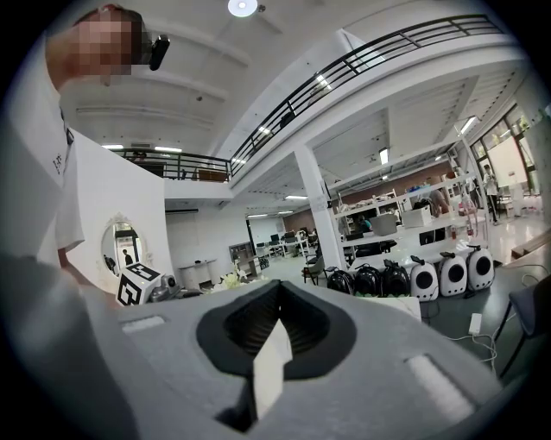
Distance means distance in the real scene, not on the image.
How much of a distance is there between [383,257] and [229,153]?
7.306 m

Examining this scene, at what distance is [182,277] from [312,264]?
3.519 metres

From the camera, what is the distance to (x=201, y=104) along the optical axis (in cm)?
332.6

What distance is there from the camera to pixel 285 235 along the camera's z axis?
18.909ft

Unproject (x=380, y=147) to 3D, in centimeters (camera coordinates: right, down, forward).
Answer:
(258.0, -178.6, 242.6)

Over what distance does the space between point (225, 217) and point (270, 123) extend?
11.095 feet

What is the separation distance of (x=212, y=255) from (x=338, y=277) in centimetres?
375.4

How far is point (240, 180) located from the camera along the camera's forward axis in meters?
3.213

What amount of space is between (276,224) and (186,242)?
3.767 meters

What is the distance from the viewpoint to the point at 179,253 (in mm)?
3264

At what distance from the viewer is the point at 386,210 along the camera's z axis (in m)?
4.711

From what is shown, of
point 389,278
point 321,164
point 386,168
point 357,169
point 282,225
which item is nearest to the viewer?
point 389,278

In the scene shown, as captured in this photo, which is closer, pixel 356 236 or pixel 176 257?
pixel 356 236

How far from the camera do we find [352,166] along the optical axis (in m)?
3.416

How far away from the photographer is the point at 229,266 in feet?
13.847

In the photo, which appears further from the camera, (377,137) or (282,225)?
(282,225)

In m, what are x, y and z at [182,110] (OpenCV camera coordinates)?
(-3.369, -3.929, 3.258)

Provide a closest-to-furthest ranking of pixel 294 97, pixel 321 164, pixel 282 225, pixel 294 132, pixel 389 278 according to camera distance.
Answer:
pixel 389 278 → pixel 294 132 → pixel 294 97 → pixel 321 164 → pixel 282 225

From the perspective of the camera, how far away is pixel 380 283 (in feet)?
3.838

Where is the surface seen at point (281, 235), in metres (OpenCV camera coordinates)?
(0.254, 0.725, 5.861)

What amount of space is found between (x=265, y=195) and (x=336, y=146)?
2.488 m

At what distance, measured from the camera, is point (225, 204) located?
4.221m

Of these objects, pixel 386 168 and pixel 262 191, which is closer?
pixel 386 168
